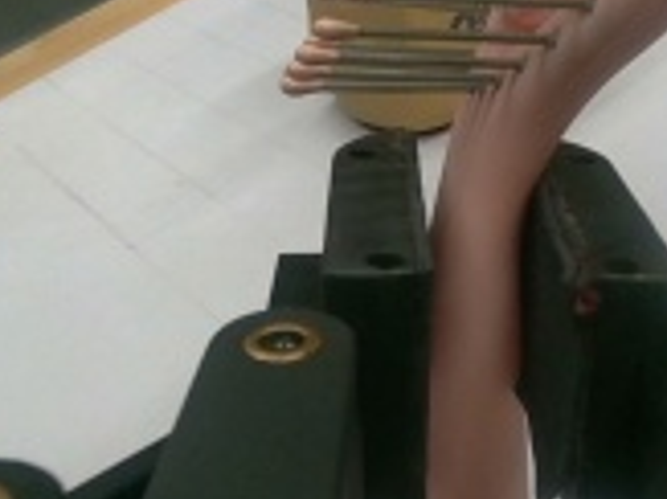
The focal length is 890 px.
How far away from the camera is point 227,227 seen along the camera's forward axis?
0.28 m

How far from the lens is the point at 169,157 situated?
12.53 inches

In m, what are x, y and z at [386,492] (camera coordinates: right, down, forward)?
(0.006, 0.025, 0.090)

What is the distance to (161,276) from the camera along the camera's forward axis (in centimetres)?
26.7

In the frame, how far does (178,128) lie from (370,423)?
257 mm

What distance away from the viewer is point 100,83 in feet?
1.25

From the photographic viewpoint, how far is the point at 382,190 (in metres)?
0.11

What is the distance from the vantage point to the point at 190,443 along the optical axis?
2.69 inches

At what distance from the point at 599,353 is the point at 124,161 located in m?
0.27

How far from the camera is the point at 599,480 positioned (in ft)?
0.28

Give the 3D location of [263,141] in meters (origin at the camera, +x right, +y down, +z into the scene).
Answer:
(-0.023, -0.037, 0.308)

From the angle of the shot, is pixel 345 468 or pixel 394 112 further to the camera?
pixel 394 112

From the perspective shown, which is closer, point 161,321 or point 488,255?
point 488,255

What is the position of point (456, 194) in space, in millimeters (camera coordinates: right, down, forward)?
(15, -7, 107)

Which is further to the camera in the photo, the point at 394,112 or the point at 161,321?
the point at 394,112

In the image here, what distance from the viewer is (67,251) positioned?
11.49 inches

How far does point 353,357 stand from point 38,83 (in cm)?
35.3

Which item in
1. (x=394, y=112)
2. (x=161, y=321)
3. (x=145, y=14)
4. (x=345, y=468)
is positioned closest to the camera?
(x=345, y=468)

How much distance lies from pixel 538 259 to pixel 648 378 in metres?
0.02

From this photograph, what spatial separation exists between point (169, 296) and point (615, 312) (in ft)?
0.63

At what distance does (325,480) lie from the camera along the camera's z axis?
0.06 meters

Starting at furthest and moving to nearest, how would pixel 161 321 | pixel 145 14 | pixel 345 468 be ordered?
1. pixel 145 14
2. pixel 161 321
3. pixel 345 468

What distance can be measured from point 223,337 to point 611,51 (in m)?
0.05
